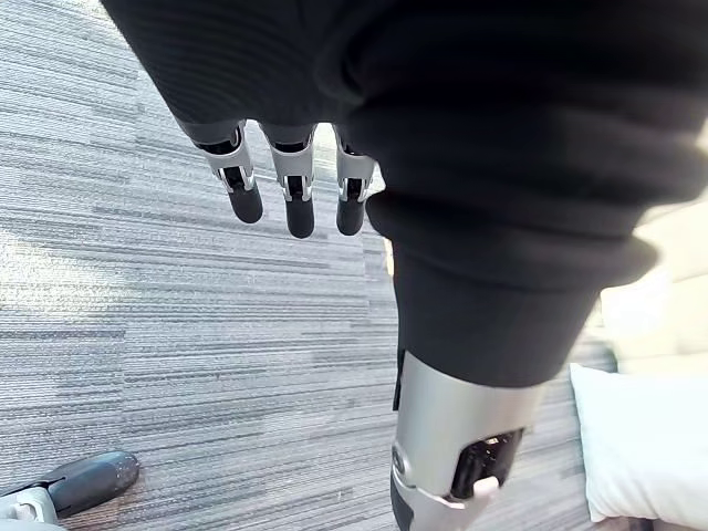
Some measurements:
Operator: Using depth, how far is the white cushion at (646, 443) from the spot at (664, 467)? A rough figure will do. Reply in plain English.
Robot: It's about 6 cm.
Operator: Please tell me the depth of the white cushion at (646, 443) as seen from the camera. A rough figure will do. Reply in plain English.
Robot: 91 cm, roughly.
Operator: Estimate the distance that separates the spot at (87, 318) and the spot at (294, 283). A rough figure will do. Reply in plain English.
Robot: It's about 32 cm.
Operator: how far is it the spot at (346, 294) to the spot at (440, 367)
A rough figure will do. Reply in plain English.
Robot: About 64 cm.
